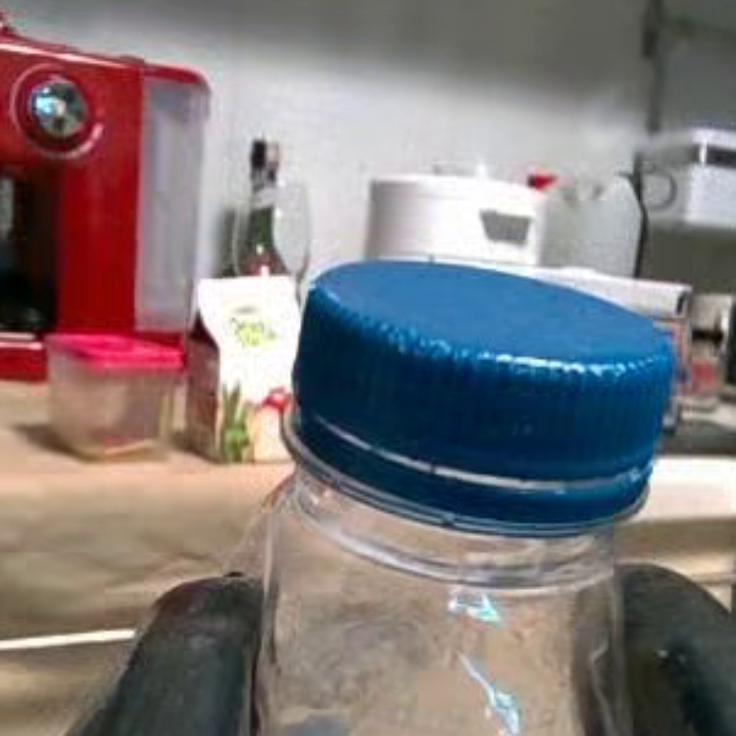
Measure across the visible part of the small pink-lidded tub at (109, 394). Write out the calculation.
Physical size ≈ 7.3 cm
Edge pixels: (50, 394), (174, 394)
Apparent size = 174 - 50 = 124 px
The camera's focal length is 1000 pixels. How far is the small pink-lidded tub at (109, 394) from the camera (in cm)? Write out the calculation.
Distance from the camera = focal length × physical size / apparent size = 1000 × 7.3 / 124 = 58.9 cm
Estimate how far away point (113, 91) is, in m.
0.794
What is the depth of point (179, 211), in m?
0.876
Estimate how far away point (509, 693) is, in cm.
7.7
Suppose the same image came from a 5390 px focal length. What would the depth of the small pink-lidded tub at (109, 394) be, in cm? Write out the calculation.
Distance from the camera = focal length × physical size / apparent size = 5390 × 7.3 / 124 = 317.3 cm
